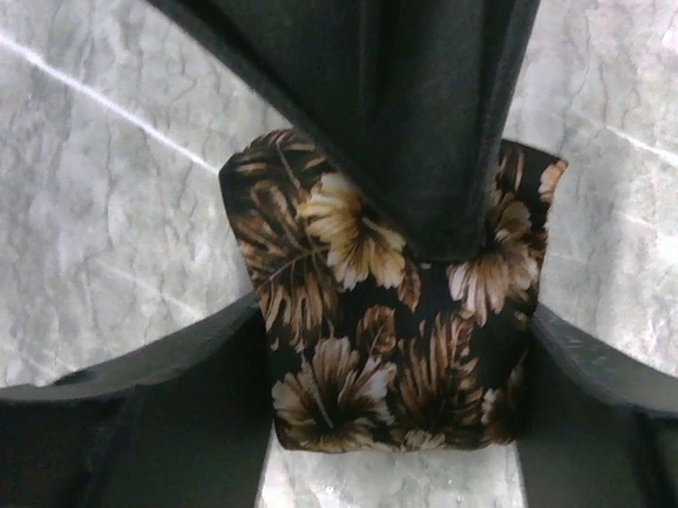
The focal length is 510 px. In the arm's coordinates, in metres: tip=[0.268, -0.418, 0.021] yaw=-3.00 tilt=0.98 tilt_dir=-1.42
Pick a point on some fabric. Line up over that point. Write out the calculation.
Fabric: at (398, 331)
Where the gripper would land: (395, 288)
Offset right in the image ≈ 0.003 m
Offset up in the image ≈ -0.007 m
Image right, in the arm's axes = (cos(yaw), sin(yaw)) = (cos(-3.00), sin(-3.00)) = (-0.990, -0.141)
Image up, in the arm's axes = (-sin(yaw), cos(yaw)) = (0.141, -0.990)
Move = offset right × image right + offset up × image up = 0.003 × (-0.990, -0.141) + (-0.007) × (0.141, -0.990) = (-0.004, 0.007) m
Goal = tip + move = (0.268, -0.418) + (-0.004, 0.007) = (0.264, -0.411) m
Distance to move = √((-0.004)² + 0.007²) = 0.008 m
Lined up already (within 0.02 m)? 0.008 < 0.02, so yes
